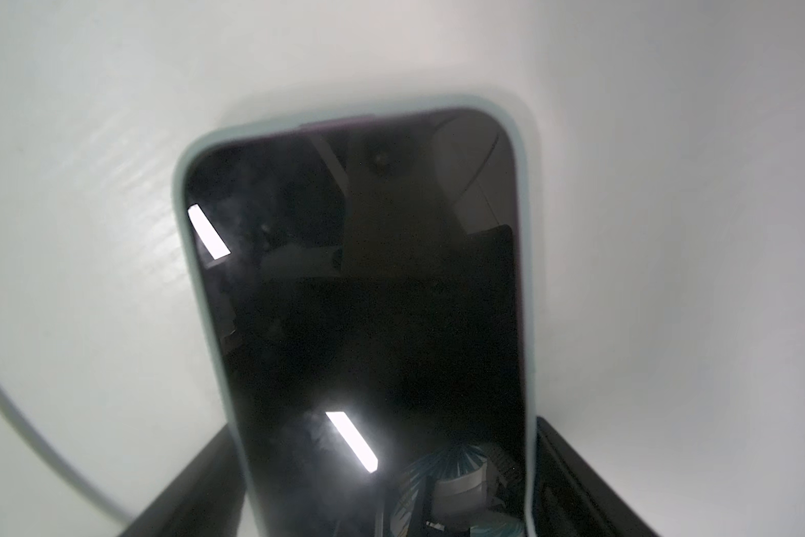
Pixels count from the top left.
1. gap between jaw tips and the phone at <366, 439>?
approximately 0.013 m
